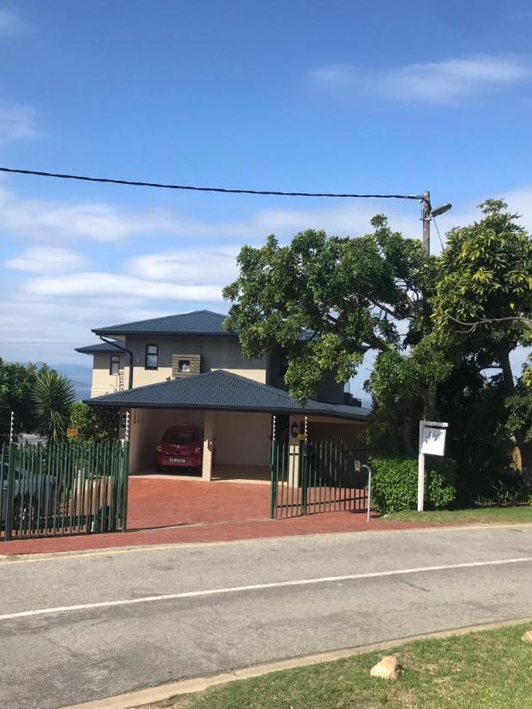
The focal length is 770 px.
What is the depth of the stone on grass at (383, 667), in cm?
646.5
